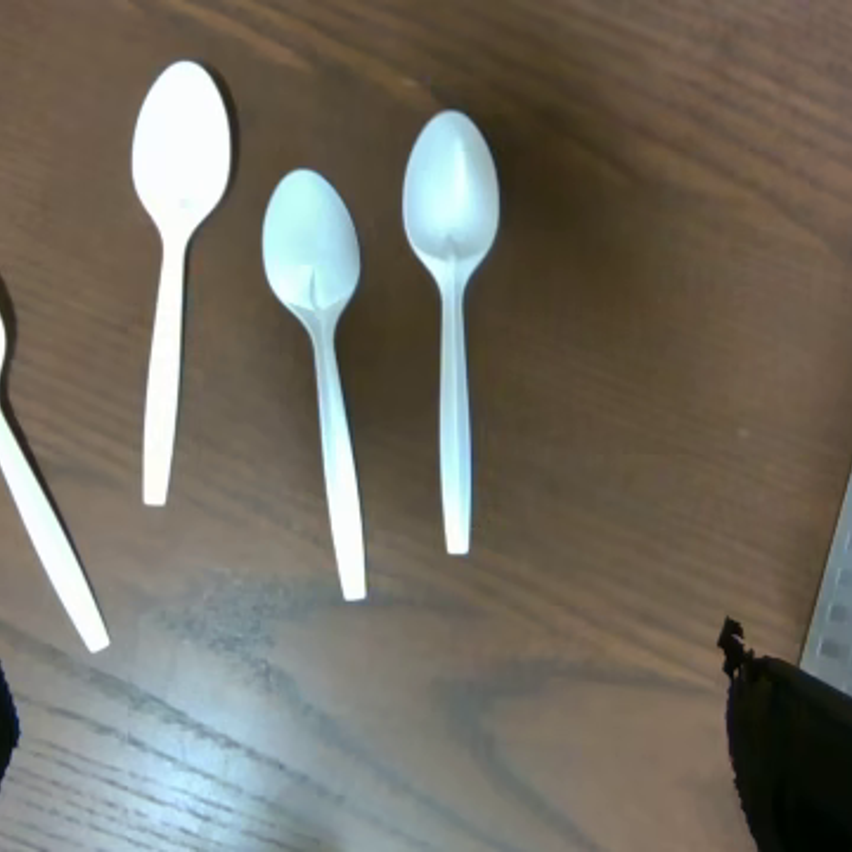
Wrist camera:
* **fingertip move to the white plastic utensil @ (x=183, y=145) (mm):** left by 69, up by 40, forward by 243
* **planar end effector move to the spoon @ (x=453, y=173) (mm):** right by 35, up by 30
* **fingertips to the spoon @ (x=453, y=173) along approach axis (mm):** 239
